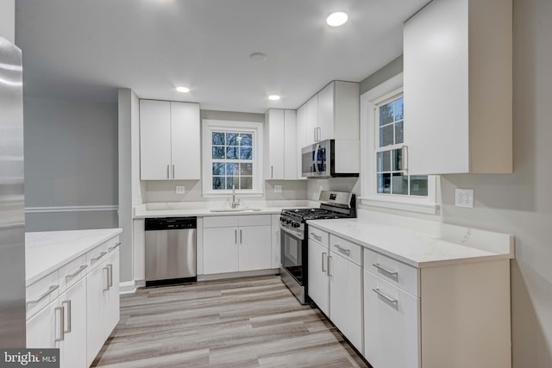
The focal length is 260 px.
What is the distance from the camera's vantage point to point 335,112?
2.98 metres

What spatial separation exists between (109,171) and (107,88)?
128 cm

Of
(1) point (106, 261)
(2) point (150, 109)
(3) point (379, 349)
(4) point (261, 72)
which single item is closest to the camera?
(3) point (379, 349)

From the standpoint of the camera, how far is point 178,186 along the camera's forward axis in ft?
13.4

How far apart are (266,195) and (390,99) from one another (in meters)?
2.47

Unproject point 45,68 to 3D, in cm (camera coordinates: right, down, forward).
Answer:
(-233, -117, 267)

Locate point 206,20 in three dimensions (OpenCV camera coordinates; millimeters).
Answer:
(-493, -1165, 1878)

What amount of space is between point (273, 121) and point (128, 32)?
237 centimetres

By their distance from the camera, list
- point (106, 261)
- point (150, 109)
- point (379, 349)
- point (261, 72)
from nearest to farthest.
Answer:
point (379, 349), point (106, 261), point (261, 72), point (150, 109)

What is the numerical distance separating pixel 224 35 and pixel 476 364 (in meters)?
2.70

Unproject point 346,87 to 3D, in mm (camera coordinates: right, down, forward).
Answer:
(800, -1100, 3008)

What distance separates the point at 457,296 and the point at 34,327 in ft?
6.88

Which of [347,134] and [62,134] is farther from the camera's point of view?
[62,134]

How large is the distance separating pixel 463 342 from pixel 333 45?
2.23m

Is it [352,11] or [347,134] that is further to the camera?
[347,134]

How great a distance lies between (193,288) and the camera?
3.34m

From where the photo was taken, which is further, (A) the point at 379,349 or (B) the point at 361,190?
(B) the point at 361,190

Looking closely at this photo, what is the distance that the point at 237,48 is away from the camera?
7.47ft

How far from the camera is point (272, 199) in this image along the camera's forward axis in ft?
14.8

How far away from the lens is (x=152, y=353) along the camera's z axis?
6.72 feet

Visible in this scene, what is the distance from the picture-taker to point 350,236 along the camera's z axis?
2006mm

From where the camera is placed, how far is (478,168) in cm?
147

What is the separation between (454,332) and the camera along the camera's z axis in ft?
4.67
